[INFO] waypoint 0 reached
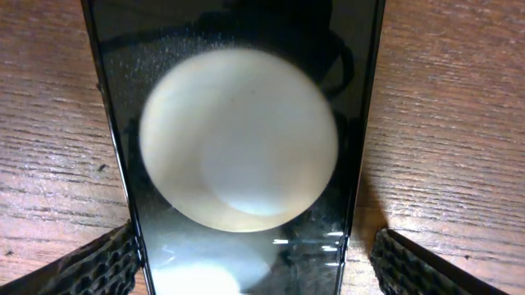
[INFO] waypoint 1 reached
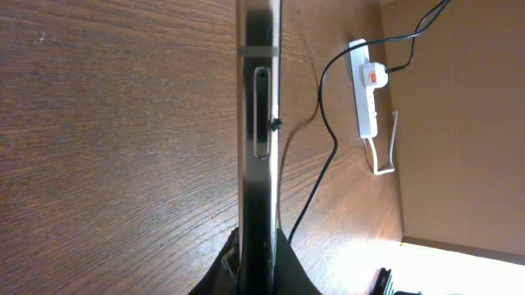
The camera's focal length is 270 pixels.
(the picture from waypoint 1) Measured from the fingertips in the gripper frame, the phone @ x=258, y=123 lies zero centimetres left, five centimetres up and one centimetre back.
